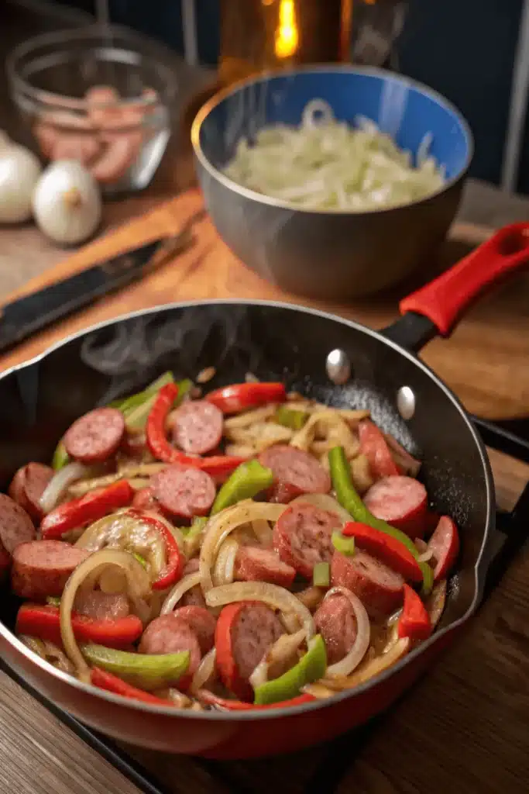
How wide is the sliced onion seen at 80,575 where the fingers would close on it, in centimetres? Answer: 4.5 centimetres
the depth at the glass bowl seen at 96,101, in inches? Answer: 39.9 inches
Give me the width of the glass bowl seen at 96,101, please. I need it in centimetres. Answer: 14.5 centimetres
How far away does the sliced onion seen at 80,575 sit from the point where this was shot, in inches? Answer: 25.7 inches
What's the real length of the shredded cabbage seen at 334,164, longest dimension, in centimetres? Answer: 15.0 centimetres
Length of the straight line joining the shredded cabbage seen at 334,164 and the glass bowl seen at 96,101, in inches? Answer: 8.7 inches
